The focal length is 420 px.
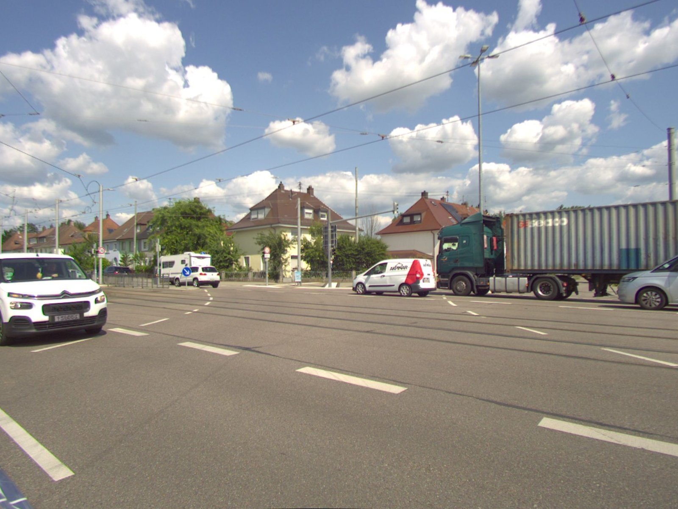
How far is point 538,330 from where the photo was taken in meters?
9.73

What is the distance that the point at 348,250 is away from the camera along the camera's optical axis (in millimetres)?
43507

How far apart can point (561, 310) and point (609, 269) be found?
5021 mm

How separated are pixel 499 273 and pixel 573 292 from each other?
303 centimetres

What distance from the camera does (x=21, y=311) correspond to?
784cm

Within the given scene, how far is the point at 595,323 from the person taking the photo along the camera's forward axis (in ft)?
35.8

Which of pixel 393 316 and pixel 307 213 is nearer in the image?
pixel 393 316

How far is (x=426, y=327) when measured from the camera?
1016 centimetres

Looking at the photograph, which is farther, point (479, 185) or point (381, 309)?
point (479, 185)

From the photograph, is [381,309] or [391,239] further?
[391,239]

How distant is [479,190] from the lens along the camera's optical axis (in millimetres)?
26214

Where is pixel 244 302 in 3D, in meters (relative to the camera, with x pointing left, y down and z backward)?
(4.10, 2.02, -18.18)

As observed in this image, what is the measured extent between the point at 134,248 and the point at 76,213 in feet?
102

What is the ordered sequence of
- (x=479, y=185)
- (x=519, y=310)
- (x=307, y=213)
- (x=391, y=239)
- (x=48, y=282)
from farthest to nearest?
1. (x=391, y=239)
2. (x=307, y=213)
3. (x=479, y=185)
4. (x=519, y=310)
5. (x=48, y=282)

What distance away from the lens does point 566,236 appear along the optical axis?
17698 millimetres

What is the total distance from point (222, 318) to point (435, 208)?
166 feet

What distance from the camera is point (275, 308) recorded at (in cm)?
1554

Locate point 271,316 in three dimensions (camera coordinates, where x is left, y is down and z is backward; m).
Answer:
(2.07, 1.84, -12.93)

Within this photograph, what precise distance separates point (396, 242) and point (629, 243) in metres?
42.0

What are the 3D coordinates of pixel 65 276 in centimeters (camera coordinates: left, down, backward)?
(630, 50, -945)

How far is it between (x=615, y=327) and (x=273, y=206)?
1685 inches

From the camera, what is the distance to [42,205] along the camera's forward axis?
2825 centimetres

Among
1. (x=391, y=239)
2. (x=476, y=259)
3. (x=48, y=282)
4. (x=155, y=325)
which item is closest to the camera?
(x=48, y=282)
